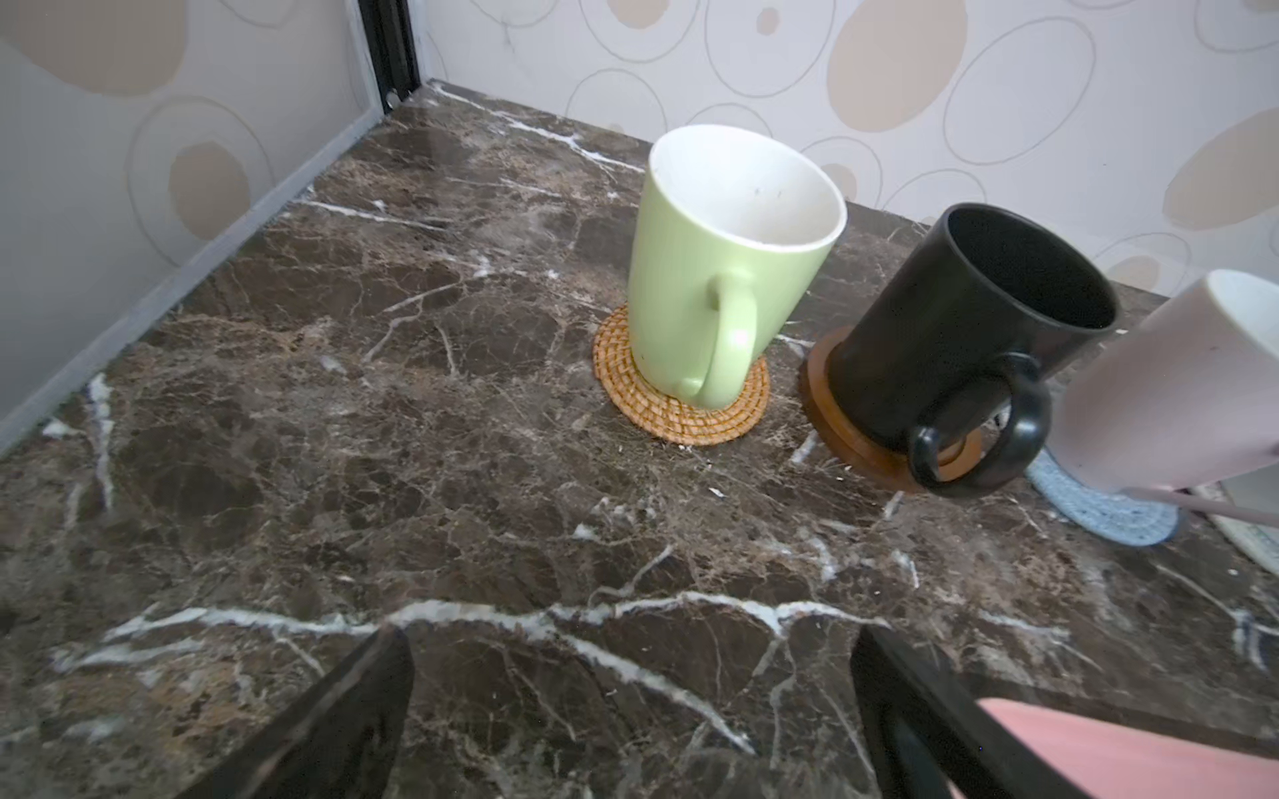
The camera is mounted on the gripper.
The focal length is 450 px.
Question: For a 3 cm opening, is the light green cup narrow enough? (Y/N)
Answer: N.

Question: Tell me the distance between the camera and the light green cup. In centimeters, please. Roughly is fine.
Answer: 23 cm.

